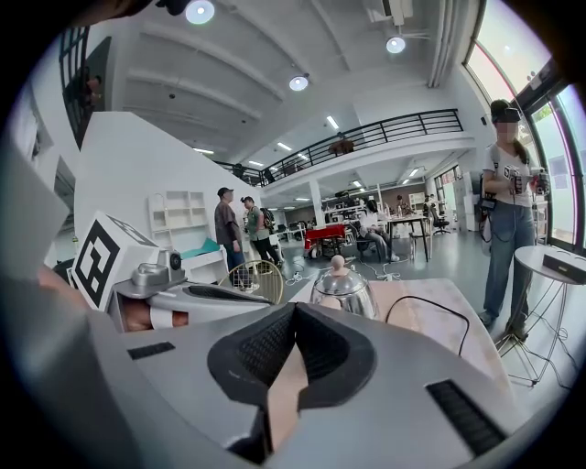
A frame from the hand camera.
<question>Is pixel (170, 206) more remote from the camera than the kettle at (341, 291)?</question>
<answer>yes</answer>
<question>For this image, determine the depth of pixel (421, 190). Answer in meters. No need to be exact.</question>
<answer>5.67m</answer>
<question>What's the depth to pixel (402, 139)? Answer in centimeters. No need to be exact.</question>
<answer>281cm</answer>
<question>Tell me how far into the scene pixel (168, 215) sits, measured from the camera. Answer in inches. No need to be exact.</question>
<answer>70in</answer>
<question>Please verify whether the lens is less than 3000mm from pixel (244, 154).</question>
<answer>no</answer>
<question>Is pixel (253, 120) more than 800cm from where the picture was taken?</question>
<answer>no</answer>
